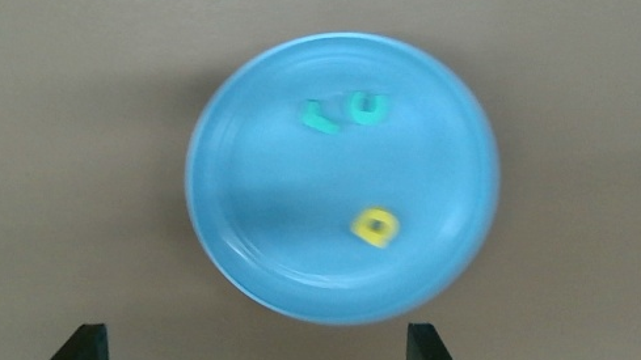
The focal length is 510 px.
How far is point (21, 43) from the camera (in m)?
0.33
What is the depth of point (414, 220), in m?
0.35
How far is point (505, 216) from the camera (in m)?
0.36
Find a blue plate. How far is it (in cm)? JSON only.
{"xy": [344, 170], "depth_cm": 34.7}
